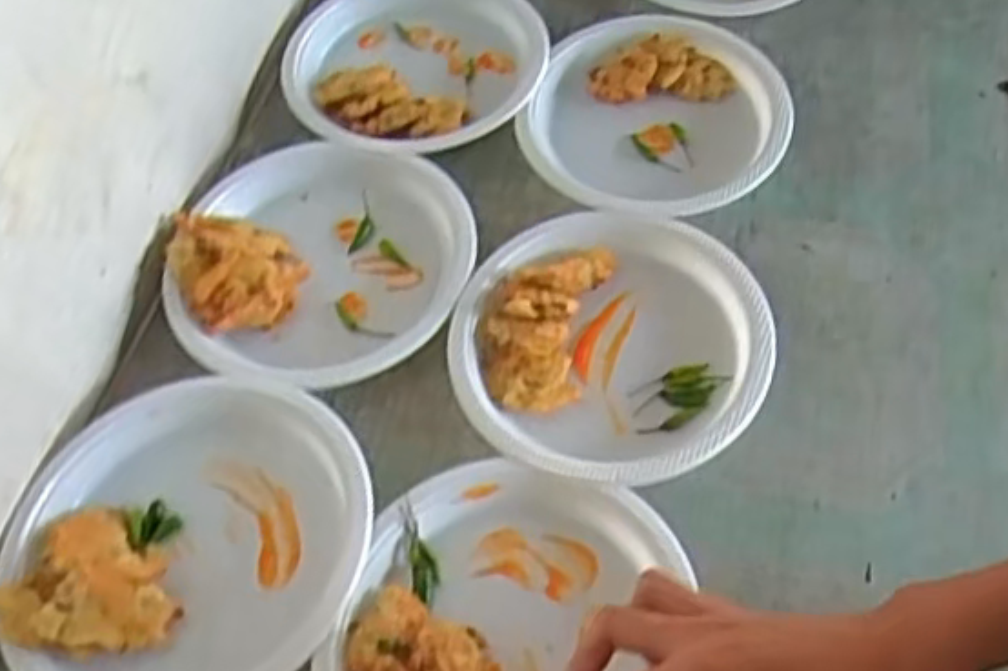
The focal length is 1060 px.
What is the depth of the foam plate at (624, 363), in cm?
71.4
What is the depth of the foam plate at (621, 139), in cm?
84.8
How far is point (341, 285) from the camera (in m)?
0.750
